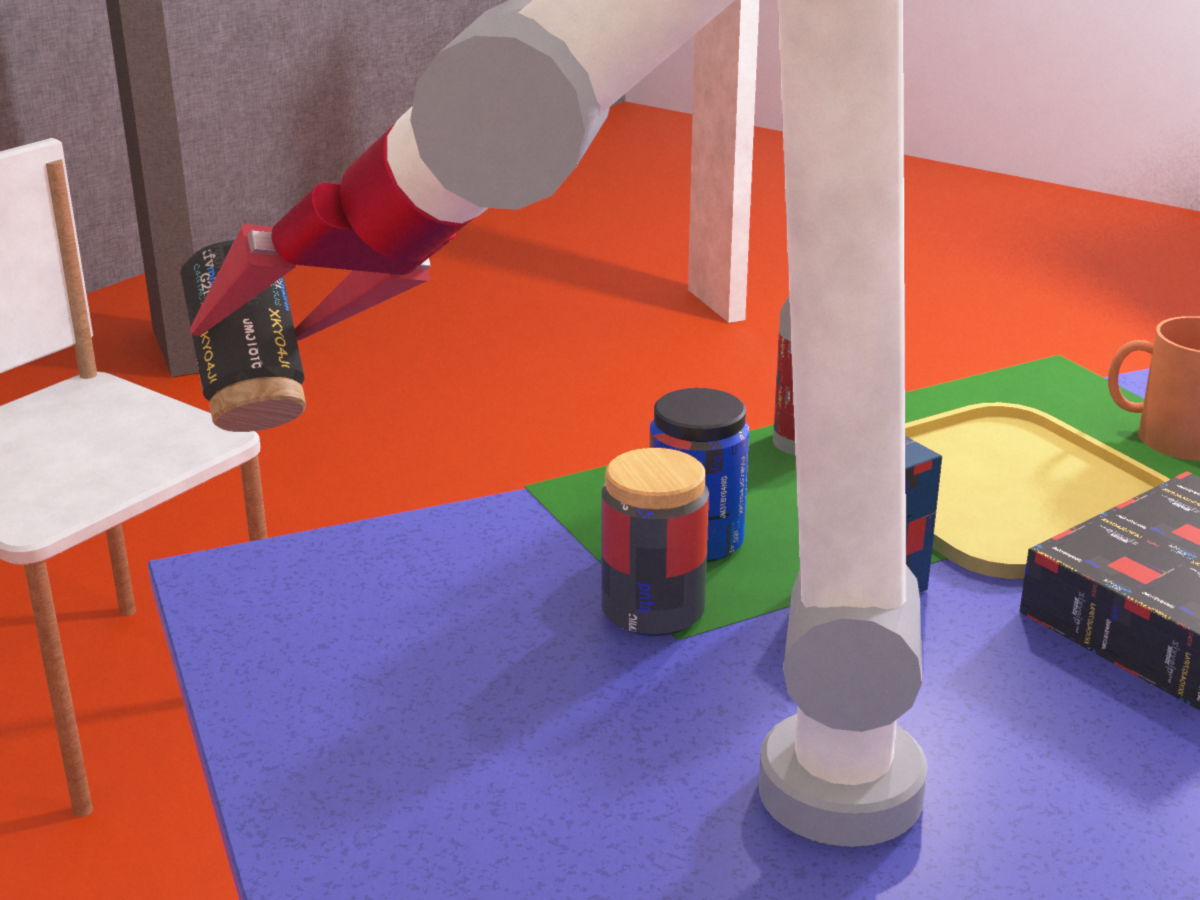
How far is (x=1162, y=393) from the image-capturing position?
148.1 cm

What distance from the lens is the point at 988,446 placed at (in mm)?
1507

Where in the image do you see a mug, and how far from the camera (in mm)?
(1167, 388), 1475 mm

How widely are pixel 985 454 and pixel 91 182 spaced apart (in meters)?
3.141

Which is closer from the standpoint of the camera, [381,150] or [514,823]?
[381,150]

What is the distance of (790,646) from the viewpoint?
37.80 inches

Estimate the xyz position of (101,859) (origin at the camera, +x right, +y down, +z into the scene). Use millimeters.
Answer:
(-703, 577, 2213)

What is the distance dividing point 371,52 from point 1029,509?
3.718 m

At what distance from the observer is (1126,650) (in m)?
1.179

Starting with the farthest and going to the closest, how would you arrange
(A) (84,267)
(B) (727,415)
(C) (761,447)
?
(A) (84,267) → (C) (761,447) → (B) (727,415)

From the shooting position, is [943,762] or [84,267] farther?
[84,267]

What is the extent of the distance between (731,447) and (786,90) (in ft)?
1.575

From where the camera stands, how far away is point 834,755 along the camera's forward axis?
1.005 meters

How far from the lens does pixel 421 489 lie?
3.177 meters

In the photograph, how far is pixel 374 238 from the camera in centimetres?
83.2

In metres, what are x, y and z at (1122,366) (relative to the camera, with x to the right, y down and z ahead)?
(1.235, -0.197, 3.710)

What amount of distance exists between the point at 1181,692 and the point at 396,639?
1.935 ft

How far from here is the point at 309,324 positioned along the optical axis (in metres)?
0.978
